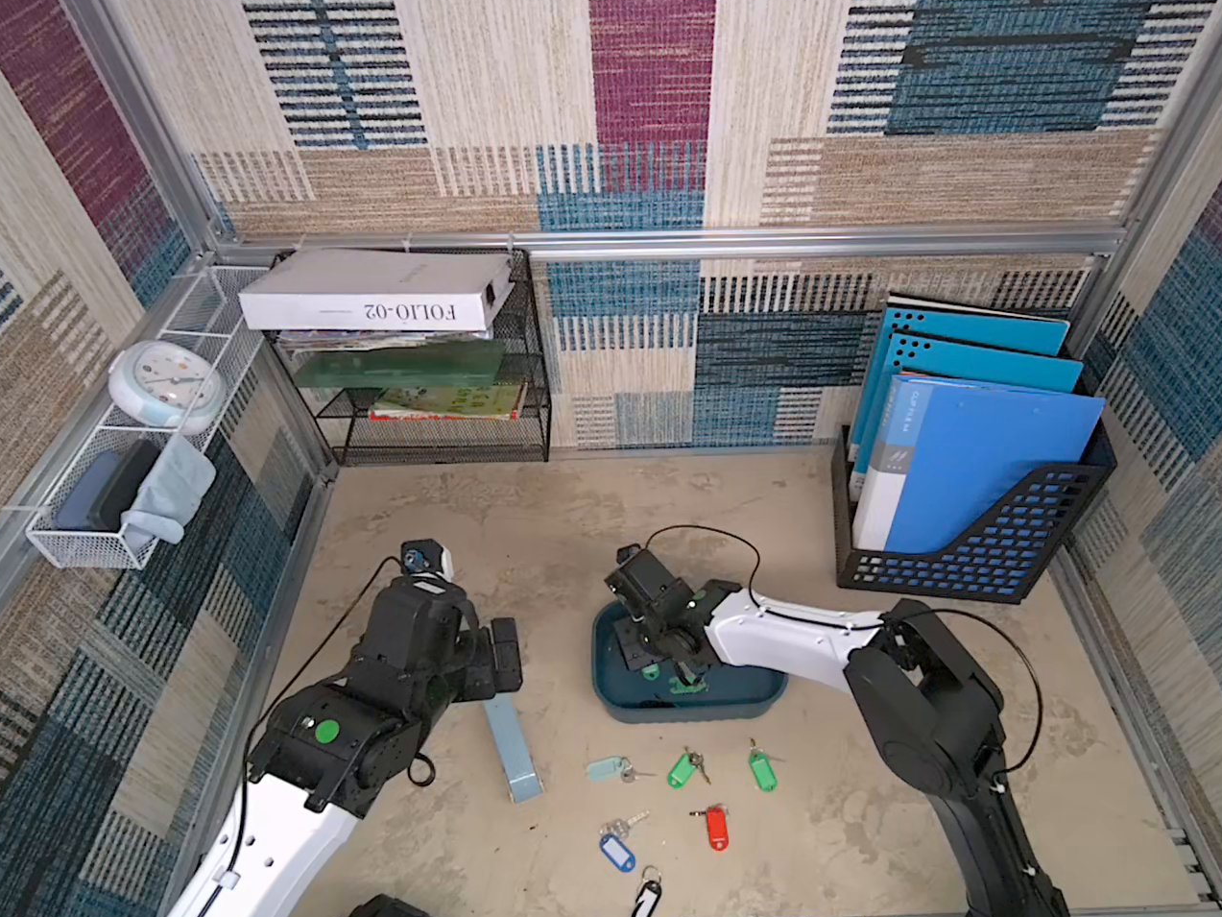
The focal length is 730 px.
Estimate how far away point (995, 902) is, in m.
0.635
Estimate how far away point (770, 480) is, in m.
1.195
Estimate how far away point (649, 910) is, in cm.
79.5
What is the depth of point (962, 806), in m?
0.573
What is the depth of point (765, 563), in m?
1.092
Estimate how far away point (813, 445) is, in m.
1.270
